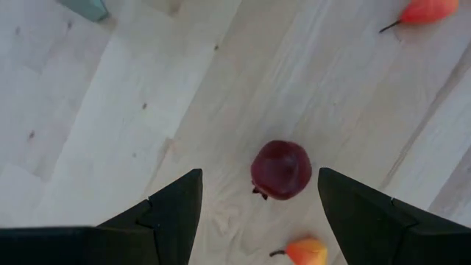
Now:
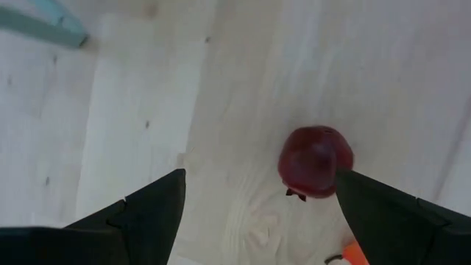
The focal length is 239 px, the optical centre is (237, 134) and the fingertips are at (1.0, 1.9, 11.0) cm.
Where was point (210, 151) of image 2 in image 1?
[195, 142]
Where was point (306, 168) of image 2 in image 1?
[274, 173]
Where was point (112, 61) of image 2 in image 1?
[125, 42]
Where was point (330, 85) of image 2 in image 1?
[308, 110]
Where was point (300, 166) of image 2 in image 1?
[270, 171]
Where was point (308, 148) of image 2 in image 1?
[279, 158]
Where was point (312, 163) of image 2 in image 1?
[279, 171]
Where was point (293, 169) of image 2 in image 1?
[263, 172]
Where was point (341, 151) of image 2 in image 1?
[303, 166]
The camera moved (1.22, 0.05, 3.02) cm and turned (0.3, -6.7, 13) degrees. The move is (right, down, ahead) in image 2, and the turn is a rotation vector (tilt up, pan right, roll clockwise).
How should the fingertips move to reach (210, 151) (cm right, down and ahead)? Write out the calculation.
Same point in image 1: (195, 142)
Lens distortion: small
Without the rotation = (195, 142) rotated by (-0.3, 6.7, -13) degrees = (226, 149)
Shift in x = 226 - 210 = 16 px
Pixels from centre = 226 - 237 = -11 px
Depth = (focal length · move right - pixels from centre · move ahead) / shift = (239 · 1.22 - (-11) · 3.02) / 16 = (291.58 - (-33.22)) / 16 = 324.8 / 16 = 20.3 cm
Right of the camera = (x - centre x) · depth / focal length = (210 - 237) · 20.3 / 239 = -2.3 cm
Down from the camera = (y - centre y) · depth / focal length = (151 - 134) · 20.3 / 239 = 1.4 cm
Offset = (right, down, depth) - fingertips = (-2.3, 1.4, 20.3) - (1.0, 1.9, 11.0) = (-3.3, -0.5, 9.3) cm
If I closed now, would that point be between the fingertips? no
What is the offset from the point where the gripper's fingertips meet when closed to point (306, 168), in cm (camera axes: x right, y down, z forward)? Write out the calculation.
Same point in image 1: (274, 173)
Lens distortion: small
Without the rotation = (274, 173) rotated by (-0.3, 6.7, -13) degrees = (311, 163)
Shift in x = 311 - 306 = 5 px, too small to triangulate
Estimated depth ≈ 14.9 cm
Right of the camera = (x - centre x) · depth / focal length = (306 - 237) · 14.9 / 239 = 4.3 cm
Down from the camera = (y - centre y) · depth / focal length = (168 - 134) · 14.9 / 239 = 2.1 cm
Offset = (right, down, depth) - fingertips = (4.3, 2.1, 14.9) - (1.0, 1.9, 11.0) = (3.3, 0.2, 3.9) cm
If I closed now, would that point be between the fingertips? no
